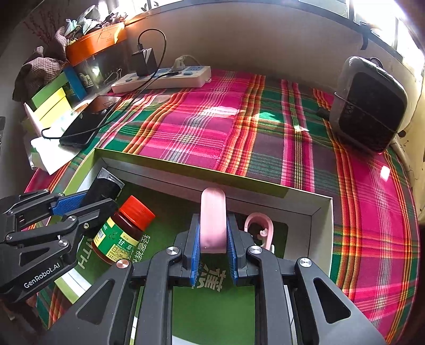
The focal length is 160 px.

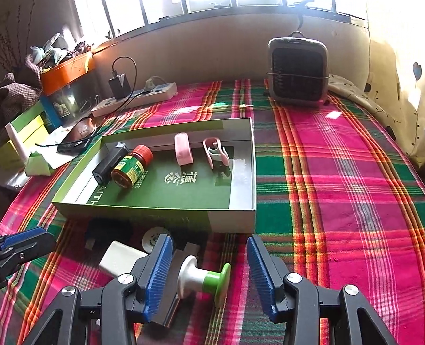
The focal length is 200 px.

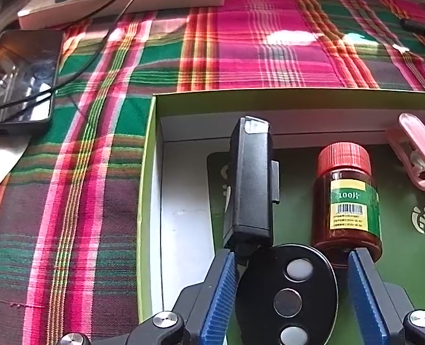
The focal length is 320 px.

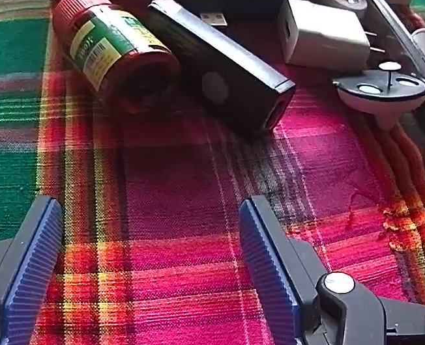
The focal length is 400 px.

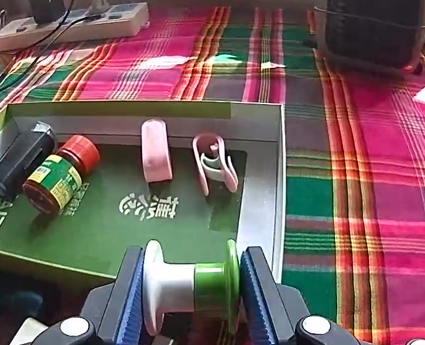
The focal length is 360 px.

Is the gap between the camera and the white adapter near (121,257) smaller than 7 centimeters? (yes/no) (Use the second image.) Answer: no
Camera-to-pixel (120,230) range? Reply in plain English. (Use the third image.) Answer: The scene depth at pixel (120,230) is 15.8 centimeters.
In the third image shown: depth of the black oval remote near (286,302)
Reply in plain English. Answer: The distance between the camera and the black oval remote near (286,302) comes out to 10.8 centimeters.
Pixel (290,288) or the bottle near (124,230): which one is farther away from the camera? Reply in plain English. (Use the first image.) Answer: Looking at pixel (290,288) and the bottle near (124,230), the one further back is the bottle near (124,230).
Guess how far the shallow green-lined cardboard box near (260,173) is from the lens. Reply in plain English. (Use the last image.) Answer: By my estimate, the shallow green-lined cardboard box near (260,173) is 25.1 centimeters from the camera.
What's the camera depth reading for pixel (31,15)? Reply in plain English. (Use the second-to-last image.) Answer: The distance between the camera and pixel (31,15) comes out to 17.1 centimeters.
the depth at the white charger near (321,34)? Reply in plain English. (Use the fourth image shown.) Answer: The white charger near (321,34) appears at a camera distance of 17.0 centimeters.
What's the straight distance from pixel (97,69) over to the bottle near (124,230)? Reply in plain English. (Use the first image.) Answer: Between pixel (97,69) and the bottle near (124,230), the distance is 54.0 centimeters.
